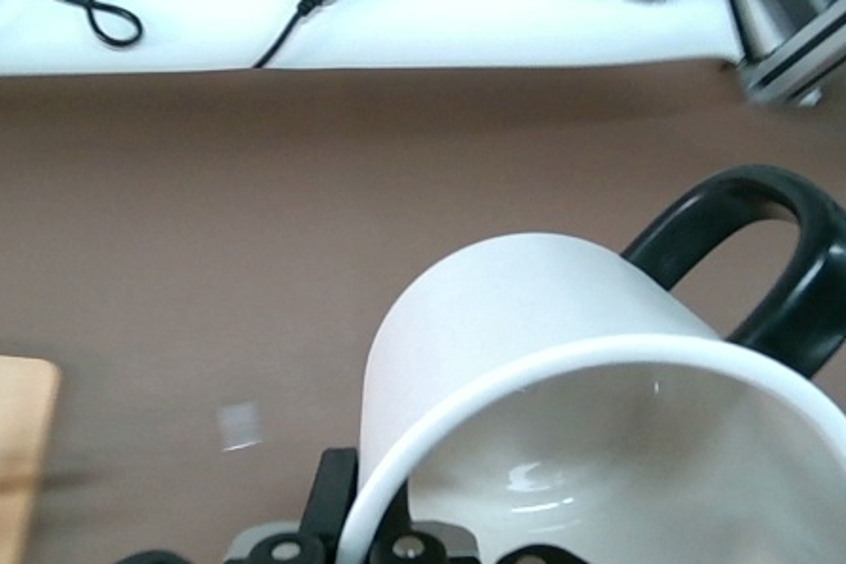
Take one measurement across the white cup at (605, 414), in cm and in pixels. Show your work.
Actual span ~ 8.2 cm
Edges: (363, 414), (843, 414)
Span in pixels = 843 - 363 = 480 px
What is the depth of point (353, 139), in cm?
60.3
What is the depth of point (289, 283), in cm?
55.6
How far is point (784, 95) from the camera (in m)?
0.68
